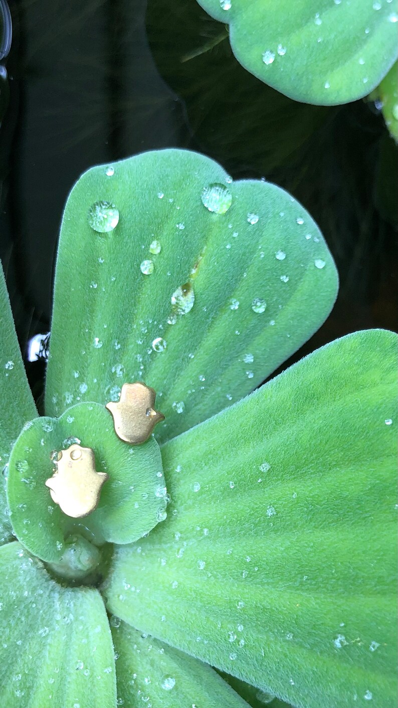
The small green leaf at pixel <182, 286> has a depth from the camera of 9 cm.
The gold stud earring at pixel <76, 481> has a depth from the camera of 8 cm.
To fit around the small green leaf at pixel <182, 286>, the fingers should spread 4 cm.
